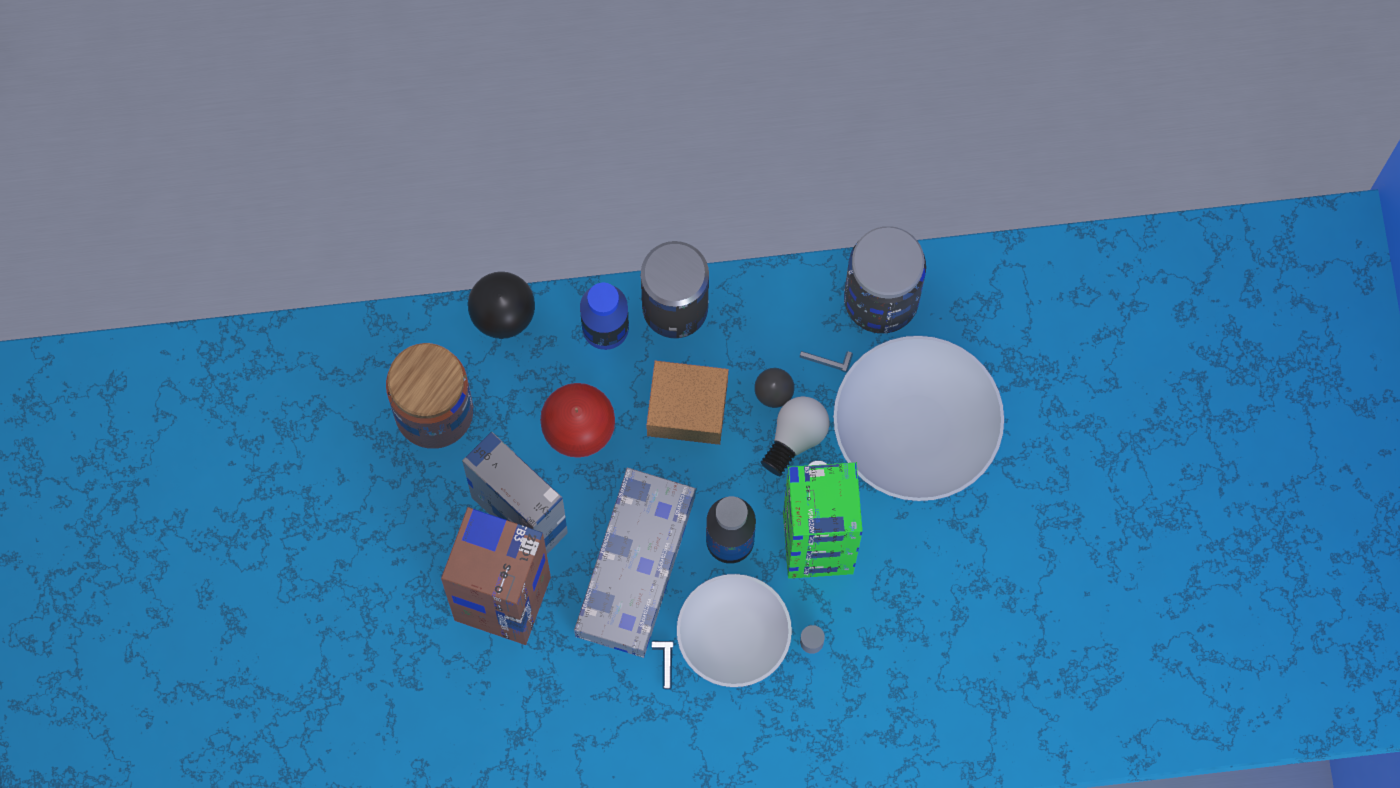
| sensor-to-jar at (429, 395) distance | 3.43 m |
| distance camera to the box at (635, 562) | 3.48 m |
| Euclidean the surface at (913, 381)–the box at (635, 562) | 0.34 m |
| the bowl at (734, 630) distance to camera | 3.50 m |
